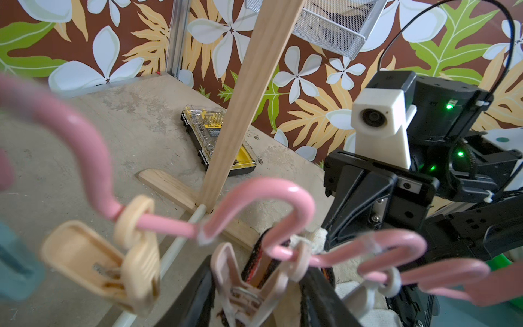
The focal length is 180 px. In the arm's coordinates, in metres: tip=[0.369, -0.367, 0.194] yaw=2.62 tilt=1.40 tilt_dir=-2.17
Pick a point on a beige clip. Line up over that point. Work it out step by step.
Beige clip: at (122, 278)
Spot straight below the gripper: (260, 263)
Gap right in the picture ≈ -0.056 m
Gap up in the picture ≈ -0.015 m
Picture right, in the arm's axes = (cos(yaw), sin(yaw)) = (cos(2.62), sin(2.62)) = (-0.867, 0.498)
Picture up, in the arm's axes = (-sin(yaw), cos(yaw)) = (-0.498, -0.867)
Move = gap right * picture right + gap up * picture up = -0.056 * (-0.867, 0.498) + (-0.015) * (-0.498, -0.867) = (0.056, -0.015) m
Goal = tip + move = (0.369, -0.367) + (0.056, -0.015) = (0.425, -0.382) m
Length of the move = sqrt(0.056^2 + (-0.015)^2) = 0.058 m
Already lined up (within 0.02 m)? 0.058 >= 0.02, so no
